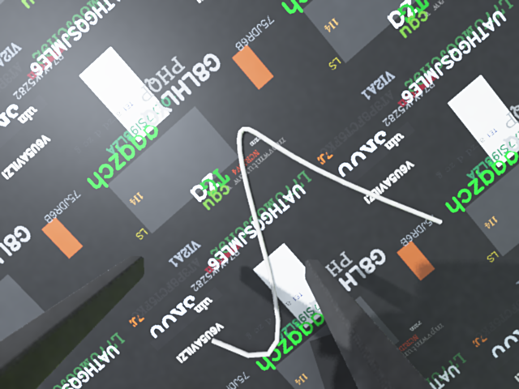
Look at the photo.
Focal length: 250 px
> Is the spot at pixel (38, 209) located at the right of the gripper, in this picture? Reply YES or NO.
NO
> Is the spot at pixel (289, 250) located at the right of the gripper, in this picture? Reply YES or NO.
YES
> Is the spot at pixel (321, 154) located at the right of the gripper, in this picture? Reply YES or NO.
YES
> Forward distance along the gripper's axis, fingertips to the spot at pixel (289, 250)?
6.4 cm
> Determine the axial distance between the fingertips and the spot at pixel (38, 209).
7.1 cm
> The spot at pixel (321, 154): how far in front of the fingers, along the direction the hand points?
6.7 cm
